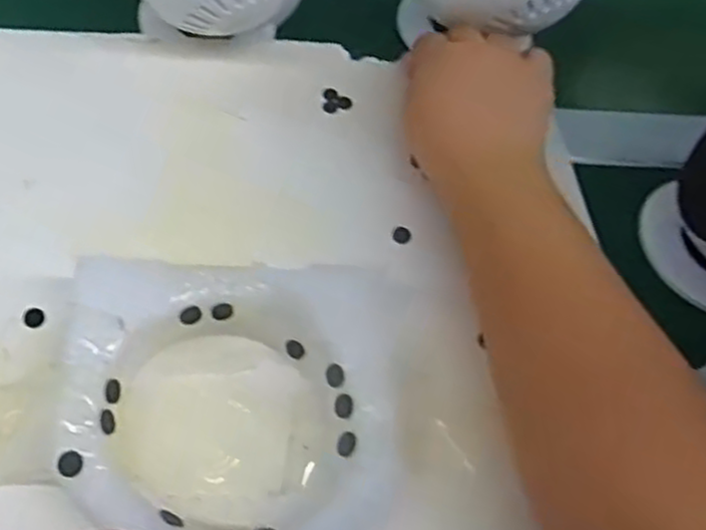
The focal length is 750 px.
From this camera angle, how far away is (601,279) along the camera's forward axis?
1.173 feet

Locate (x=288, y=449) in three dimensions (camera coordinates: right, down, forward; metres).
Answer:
(-0.032, 0.083, 0.349)

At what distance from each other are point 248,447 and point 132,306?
8.4 cm

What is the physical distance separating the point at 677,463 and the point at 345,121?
24.2cm

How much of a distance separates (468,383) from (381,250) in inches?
3.31

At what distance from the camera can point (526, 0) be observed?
426 mm

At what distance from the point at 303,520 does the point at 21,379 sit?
142mm

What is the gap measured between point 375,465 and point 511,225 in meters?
0.134

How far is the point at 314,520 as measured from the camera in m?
0.337

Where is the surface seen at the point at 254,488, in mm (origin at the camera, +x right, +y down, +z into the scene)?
(-47, 99, 341)

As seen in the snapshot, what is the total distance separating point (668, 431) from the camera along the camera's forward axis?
313mm

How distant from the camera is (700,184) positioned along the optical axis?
0.422m

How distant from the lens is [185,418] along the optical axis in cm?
34.5

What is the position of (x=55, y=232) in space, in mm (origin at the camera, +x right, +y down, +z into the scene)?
(-155, -16, 366)

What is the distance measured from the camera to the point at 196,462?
33.9cm

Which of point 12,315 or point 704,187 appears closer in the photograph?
point 12,315

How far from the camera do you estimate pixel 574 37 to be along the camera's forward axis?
1.272m

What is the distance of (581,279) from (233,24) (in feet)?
0.714

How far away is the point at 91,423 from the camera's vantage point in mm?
299
